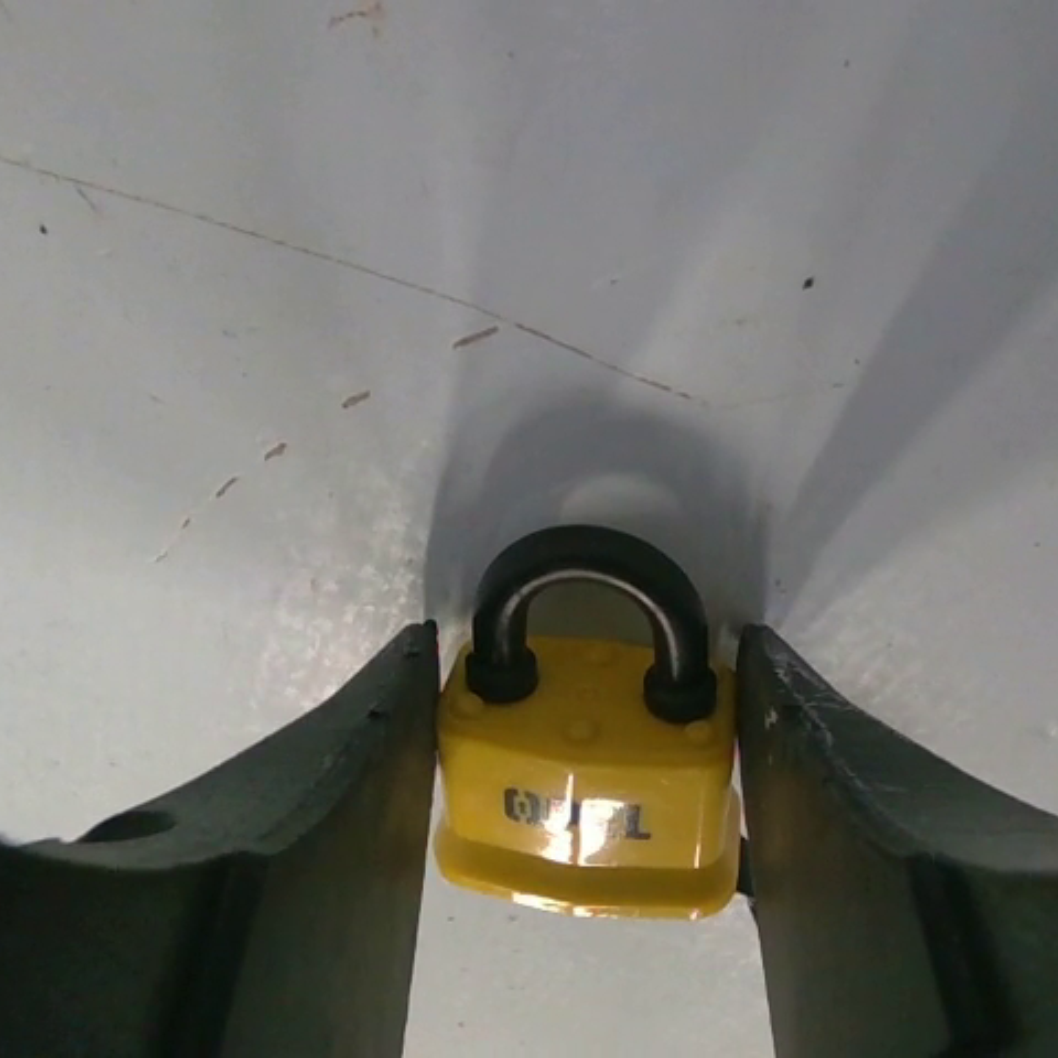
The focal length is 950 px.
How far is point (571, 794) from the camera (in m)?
0.133
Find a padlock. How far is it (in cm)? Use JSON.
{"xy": [589, 827], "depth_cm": 13.5}
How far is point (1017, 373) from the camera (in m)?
0.117
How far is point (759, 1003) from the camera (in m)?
0.234
